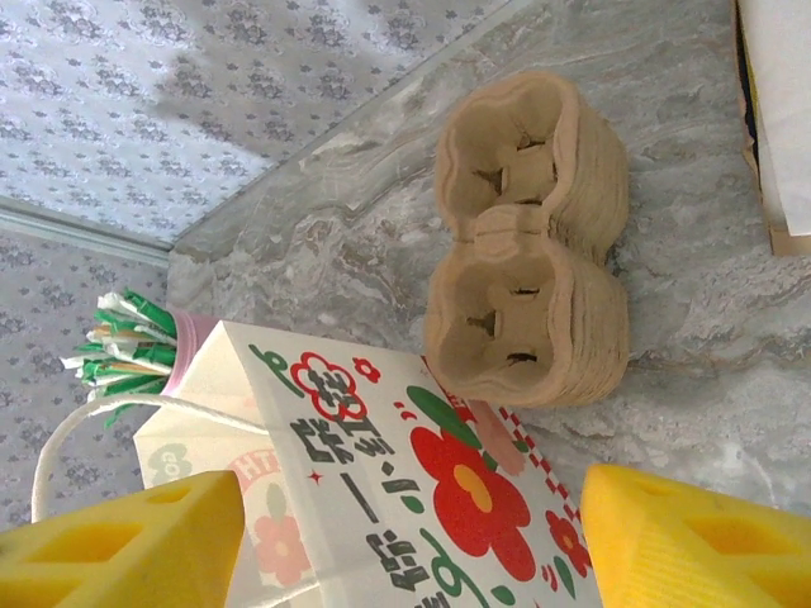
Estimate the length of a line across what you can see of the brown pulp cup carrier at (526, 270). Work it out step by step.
Actual size: about 21.4 cm
Edge pixels: (526, 72), (526, 405)
Size in the image = 405 - 72 = 333 px
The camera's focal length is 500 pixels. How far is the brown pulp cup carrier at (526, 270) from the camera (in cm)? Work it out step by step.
Distance from the camera = focal length * actual size / size in the image = 500 * 21.4 / 333 = 32.1 cm
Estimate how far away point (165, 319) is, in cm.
53.2
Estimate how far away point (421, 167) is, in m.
0.56
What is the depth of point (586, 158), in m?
0.30
